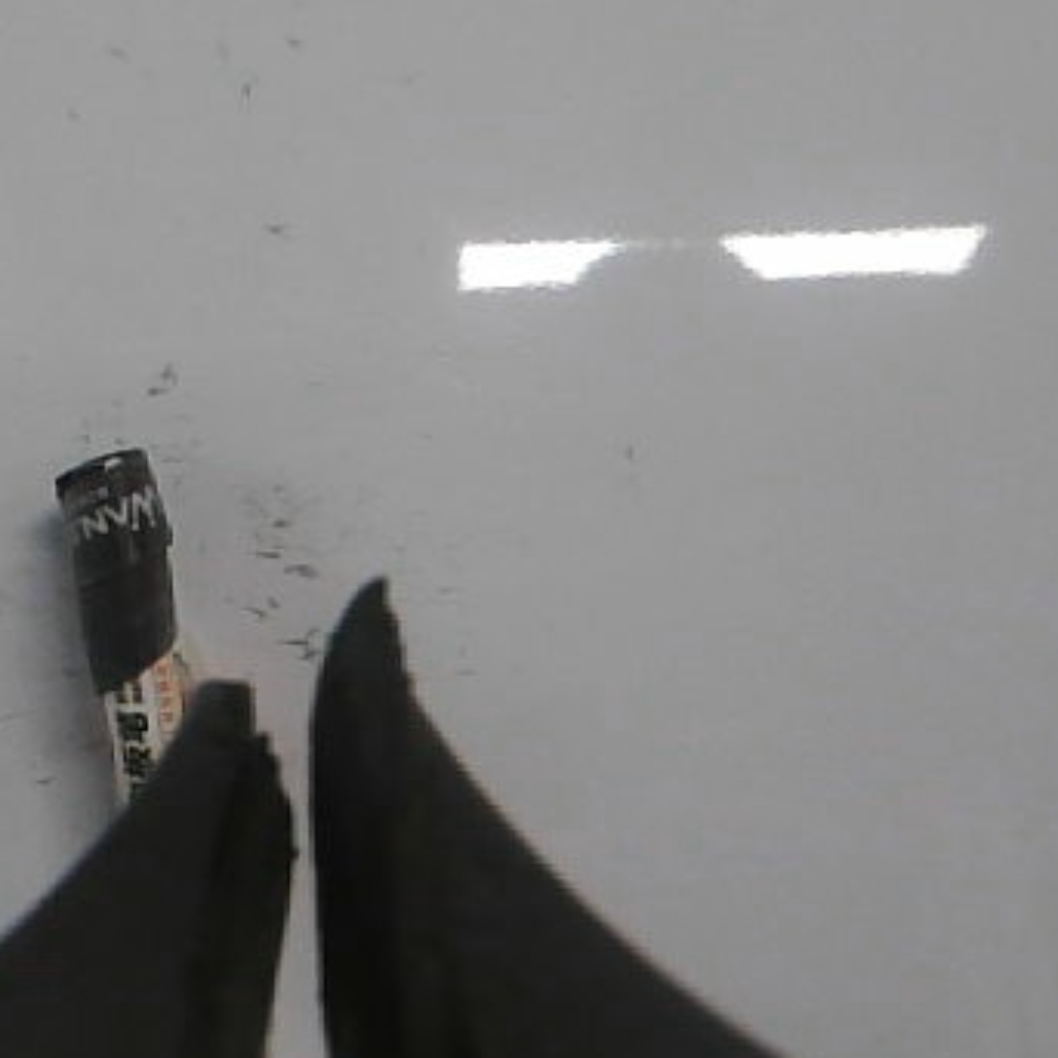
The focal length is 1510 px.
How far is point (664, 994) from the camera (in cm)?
7.5
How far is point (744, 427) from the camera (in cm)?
32.5
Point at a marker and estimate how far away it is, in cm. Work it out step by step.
Pixel: (112, 507)
Opposite edges: (83, 634), (174, 616)
Size in the image = √((174 - 83)² + (634 - 616)²) = 93 px
Physical size ≈ 1.8 cm
Distance from the camera = focal length × physical size / size in the image = 1510 × 1.8 / 93 = 29.2 cm
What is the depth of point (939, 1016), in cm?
33.5
